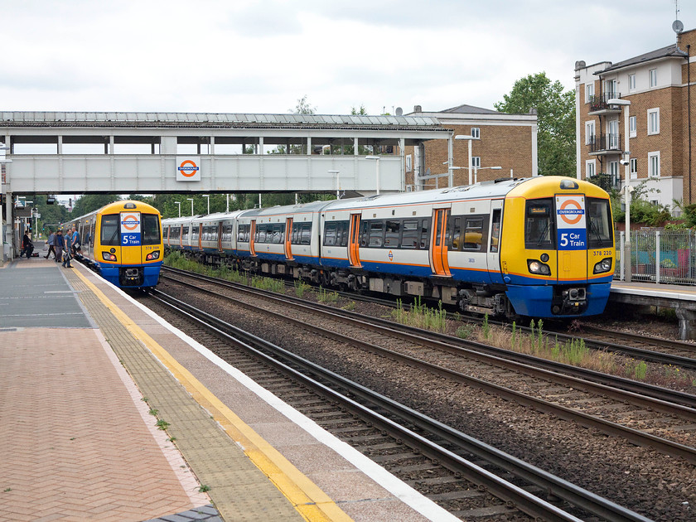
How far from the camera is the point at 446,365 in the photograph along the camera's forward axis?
1226 cm

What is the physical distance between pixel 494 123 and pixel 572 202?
53.5m

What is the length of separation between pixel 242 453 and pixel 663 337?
38.2 feet

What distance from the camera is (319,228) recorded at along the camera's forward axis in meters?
27.6

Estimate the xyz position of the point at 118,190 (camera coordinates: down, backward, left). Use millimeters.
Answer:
(-3762, -41312, 12211)

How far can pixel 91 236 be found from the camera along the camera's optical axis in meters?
31.2

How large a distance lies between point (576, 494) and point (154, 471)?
3.22m

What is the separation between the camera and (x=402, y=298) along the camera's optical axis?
23.6 metres

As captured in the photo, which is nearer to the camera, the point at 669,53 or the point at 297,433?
the point at 297,433

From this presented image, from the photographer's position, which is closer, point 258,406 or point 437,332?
point 258,406

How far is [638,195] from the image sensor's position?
3934 cm

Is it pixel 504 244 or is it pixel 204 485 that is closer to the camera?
pixel 204 485

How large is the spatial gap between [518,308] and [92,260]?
2034 cm

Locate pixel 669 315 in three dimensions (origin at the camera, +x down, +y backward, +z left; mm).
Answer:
(1175, -16844, -6970)

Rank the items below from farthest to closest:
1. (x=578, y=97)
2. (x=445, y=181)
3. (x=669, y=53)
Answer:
(x=445, y=181) → (x=578, y=97) → (x=669, y=53)

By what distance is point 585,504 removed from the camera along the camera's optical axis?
5887 millimetres

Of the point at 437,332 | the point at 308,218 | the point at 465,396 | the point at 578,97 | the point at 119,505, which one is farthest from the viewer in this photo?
the point at 578,97

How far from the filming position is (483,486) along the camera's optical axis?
6.45 m

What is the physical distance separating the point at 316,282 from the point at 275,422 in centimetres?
2217

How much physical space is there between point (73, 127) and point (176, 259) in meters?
10.7

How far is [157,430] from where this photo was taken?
6.96m

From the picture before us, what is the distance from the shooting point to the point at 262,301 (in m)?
24.4

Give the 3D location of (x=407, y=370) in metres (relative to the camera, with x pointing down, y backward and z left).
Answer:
(1.69, -12.01, -0.91)
